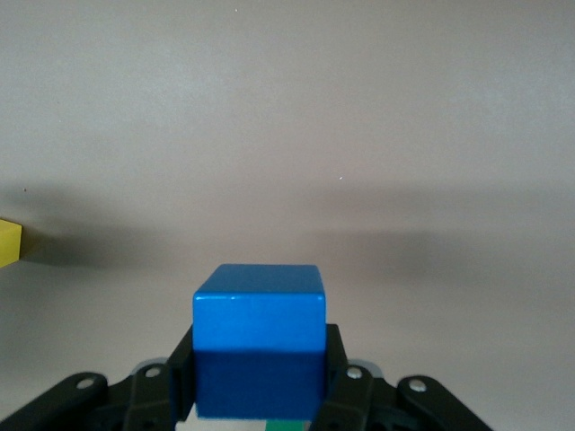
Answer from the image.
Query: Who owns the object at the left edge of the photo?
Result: Can't tell from the photo
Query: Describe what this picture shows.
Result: A black gripper holds a blue block above a plain grey surface, with part of a yellow object at the left edge and a bit of green visible at the bottom.
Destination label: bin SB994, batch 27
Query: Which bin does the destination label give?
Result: SB994
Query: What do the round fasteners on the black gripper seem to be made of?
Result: They seem to be made of metal.
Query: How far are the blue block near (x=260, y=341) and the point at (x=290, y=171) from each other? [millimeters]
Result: Roughly 293 mm in a straight line.
